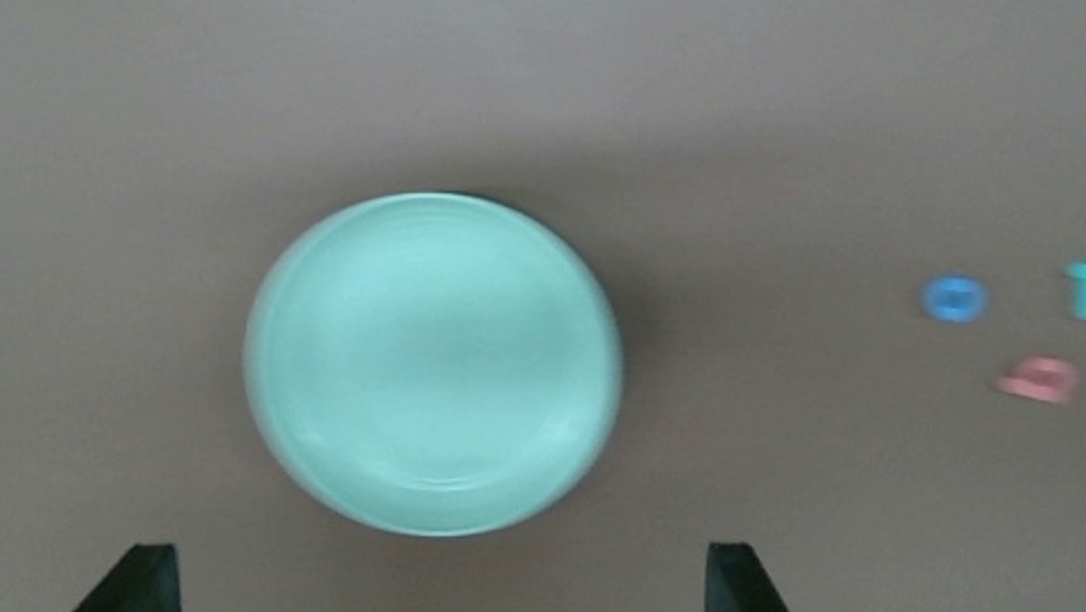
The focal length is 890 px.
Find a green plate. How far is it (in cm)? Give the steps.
Position in the image: (436, 355)
Endpoints: (245, 364), (620, 364)
Apparent size = 620 - 245 = 375 px
Physical size ~ 20.4 cm
Distance from the camera = focal length * physical size / apparent size = 890 * 20.4 / 375 = 48.4 cm
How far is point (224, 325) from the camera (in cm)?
50.8
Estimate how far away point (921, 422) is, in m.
0.51
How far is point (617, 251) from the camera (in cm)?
49.3
